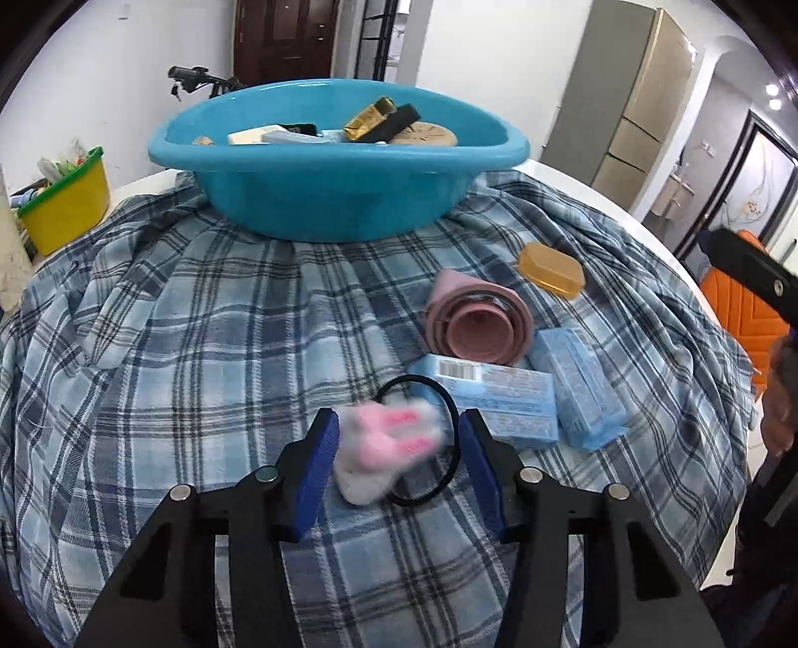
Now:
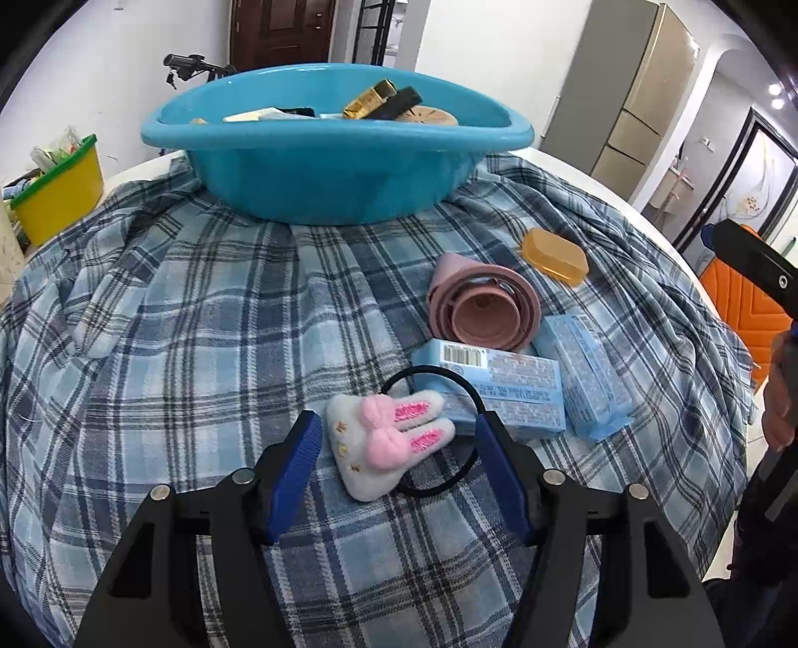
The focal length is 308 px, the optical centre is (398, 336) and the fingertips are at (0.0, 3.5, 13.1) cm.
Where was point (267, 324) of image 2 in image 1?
[271, 339]
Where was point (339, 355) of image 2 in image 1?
[340, 369]
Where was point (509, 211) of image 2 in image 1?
[507, 226]
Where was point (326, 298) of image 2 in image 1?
[328, 315]
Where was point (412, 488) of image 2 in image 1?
[407, 496]
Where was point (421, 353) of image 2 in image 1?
[417, 367]
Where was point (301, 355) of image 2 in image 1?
[304, 369]
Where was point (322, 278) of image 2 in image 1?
[324, 296]
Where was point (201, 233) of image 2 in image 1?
[207, 249]
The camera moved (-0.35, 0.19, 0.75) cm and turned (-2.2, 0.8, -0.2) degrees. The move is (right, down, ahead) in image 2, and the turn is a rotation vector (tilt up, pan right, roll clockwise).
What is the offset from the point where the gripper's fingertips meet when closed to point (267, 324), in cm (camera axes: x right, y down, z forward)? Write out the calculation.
Match in image 1: (271, 339)
Lens distortion: small
With the camera's turn undone = (271, 339) rotated by (2.2, -0.8, 0.2) degrees = (266, 327)
Parallax in y = 327 - 324 = 3 px, too small to triangulate
Depth by eye ≈ 16.1 cm
Right of the camera ≈ -7.4 cm
Down from the camera ≈ -0.7 cm
Offset = (right, down, depth) - fingertips = (-7.4, -0.7, 16.1) - (0.0, 3.5, 13.1) = (-7.4, -4.2, 3.0) cm
Is that point where the fingertips would close? no
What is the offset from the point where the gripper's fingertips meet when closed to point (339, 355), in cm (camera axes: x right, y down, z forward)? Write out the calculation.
Match in image 1: (340, 369)
Lens distortion: small
With the camera's turn undone = (340, 369) rotated by (2.2, -0.8, 0.2) degrees = (336, 357)
Parallax in x = 336 - 339 = -3 px, too small to triangulate
Depth by eye ≈ 15.2 cm
Right of the camera = (x - centre x) * depth / focal length = (339 - 398) * 15.2 / 308 = -2.9 cm
Down from the camera = (y - centre y) * depth / focal length = (355 - 336) * 15.2 / 308 = 0.9 cm
Offset = (right, down, depth) - fingertips = (-2.9, 0.9, 15.2) - (0.0, 3.5, 13.1) = (-2.9, -2.6, 2.1) cm
Is that point where the fingertips would close? no
